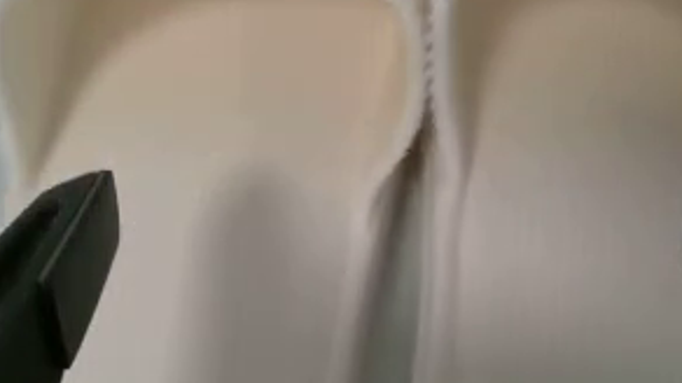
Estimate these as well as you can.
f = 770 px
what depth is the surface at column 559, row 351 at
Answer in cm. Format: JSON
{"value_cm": 17.1}
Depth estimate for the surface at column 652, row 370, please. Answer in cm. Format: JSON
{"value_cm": 16.9}
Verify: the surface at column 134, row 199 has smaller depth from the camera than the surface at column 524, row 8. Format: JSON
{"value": true}
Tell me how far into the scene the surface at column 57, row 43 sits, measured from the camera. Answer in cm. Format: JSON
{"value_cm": 17.7}
